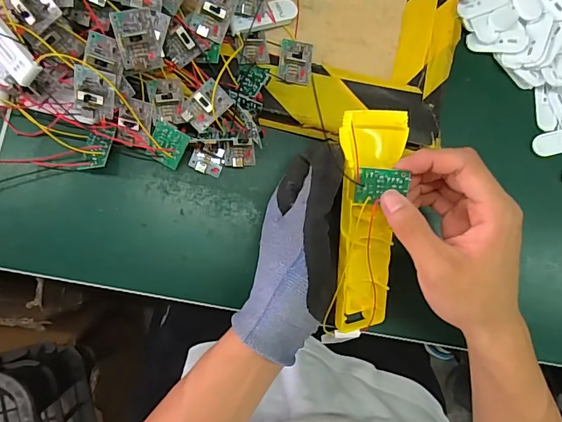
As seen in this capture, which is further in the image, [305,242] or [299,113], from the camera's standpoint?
[299,113]

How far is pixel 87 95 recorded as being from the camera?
0.281 meters

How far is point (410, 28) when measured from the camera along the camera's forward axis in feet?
1.158

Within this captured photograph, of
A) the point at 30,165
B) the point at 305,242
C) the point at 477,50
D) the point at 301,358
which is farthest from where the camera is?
the point at 301,358

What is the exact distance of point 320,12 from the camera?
1.133ft

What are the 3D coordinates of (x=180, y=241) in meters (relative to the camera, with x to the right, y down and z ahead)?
(-0.080, 0.025, 0.335)

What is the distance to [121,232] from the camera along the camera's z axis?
13.03 inches

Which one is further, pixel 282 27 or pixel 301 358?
pixel 301 358

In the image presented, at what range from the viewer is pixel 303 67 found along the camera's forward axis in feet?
1.097

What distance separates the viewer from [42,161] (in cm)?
31.9

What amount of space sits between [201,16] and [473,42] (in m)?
0.234

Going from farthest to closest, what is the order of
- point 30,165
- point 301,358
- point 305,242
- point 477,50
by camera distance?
point 301,358
point 477,50
point 30,165
point 305,242

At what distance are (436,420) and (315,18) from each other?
0.429m

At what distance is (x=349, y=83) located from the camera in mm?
343

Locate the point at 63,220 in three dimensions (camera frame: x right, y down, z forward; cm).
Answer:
(-16.7, 0.7, 32.3)

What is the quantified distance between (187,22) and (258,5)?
0.056 meters

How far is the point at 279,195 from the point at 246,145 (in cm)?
5.9

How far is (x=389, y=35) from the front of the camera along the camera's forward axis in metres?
0.350

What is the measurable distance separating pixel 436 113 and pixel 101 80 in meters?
0.258

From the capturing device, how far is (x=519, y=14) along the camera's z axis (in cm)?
36.4

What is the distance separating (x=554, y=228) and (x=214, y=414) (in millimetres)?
328

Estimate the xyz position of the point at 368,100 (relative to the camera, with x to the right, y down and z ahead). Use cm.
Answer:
(7.2, -9.1, 34.4)

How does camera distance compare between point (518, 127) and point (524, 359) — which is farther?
point (518, 127)
